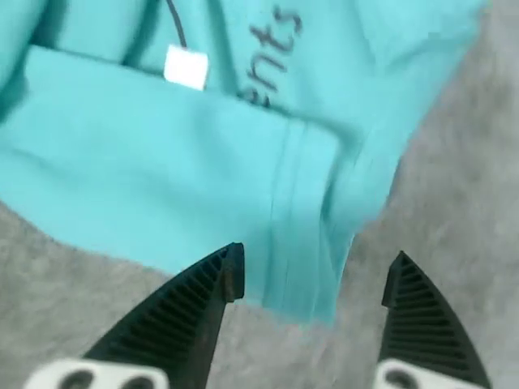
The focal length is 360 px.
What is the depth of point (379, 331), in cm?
18.7
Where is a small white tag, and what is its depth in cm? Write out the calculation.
Location: (186, 66)
Edge pixels: (166, 62), (206, 73)
Apparent span = sqrt((206 - 166)^2 + (73 - 62)^2) = 41 px
True span: about 1.6 cm
Distance from the camera = focal length * true span / apparent span = 360 * 1.6 / 41 = 14.0 cm
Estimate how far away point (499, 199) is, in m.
0.171
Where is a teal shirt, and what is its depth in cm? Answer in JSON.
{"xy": [135, 166], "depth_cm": 14.3}
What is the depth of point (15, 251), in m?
0.157
